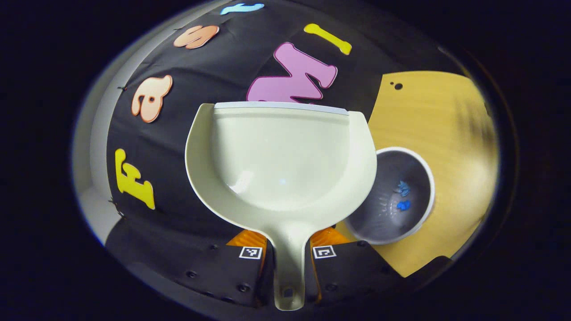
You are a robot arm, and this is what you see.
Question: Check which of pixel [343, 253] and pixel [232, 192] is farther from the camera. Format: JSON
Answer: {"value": "pixel [232, 192]"}

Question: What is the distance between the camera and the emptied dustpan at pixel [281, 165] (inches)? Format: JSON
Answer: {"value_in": 5.5}

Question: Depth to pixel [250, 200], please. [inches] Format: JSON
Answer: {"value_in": 5.3}

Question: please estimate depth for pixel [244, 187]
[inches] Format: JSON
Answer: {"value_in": 5.4}

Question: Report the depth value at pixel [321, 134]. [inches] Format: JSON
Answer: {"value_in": 5.7}

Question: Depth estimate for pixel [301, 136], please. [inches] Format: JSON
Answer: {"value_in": 5.6}

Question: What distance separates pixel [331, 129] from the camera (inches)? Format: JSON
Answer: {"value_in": 5.7}

